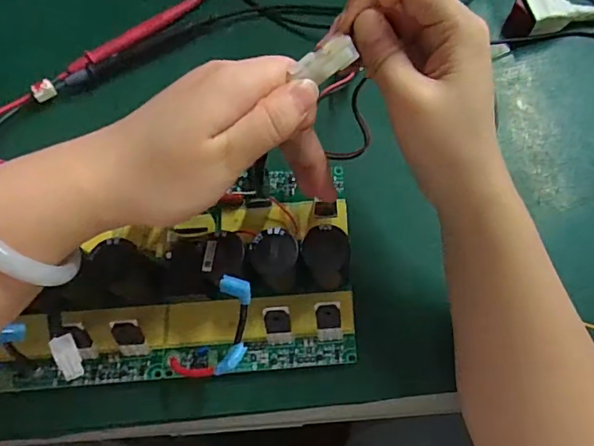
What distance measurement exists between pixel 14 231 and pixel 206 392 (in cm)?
16.5

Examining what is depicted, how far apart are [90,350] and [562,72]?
40.2 centimetres

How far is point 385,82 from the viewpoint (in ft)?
0.78

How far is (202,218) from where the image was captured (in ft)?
1.12

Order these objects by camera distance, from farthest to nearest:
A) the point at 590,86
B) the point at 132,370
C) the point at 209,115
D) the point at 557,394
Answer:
the point at 590,86 → the point at 132,370 → the point at 557,394 → the point at 209,115

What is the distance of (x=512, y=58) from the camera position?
383 mm

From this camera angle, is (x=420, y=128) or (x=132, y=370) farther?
(x=132, y=370)

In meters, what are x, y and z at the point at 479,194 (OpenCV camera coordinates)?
(0.092, -0.014, 0.238)

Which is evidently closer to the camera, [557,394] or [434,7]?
[434,7]

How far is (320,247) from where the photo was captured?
292mm

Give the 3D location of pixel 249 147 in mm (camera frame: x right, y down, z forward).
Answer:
(-20, -34, 225)

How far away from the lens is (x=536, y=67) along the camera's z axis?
0.38 meters

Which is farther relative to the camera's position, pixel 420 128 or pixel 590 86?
pixel 590 86

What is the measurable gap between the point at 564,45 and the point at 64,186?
0.38 meters

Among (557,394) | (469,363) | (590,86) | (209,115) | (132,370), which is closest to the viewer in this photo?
(209,115)

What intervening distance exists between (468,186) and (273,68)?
0.362 feet

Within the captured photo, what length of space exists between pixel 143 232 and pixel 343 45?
20.0cm

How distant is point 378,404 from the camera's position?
1.091 feet

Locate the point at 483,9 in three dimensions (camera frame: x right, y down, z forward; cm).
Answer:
(15.8, -18.2, 39.9)

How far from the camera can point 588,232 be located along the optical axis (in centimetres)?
33.4

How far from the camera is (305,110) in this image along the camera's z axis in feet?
0.78

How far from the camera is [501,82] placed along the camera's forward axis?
377 millimetres

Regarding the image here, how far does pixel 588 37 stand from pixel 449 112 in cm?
26.0
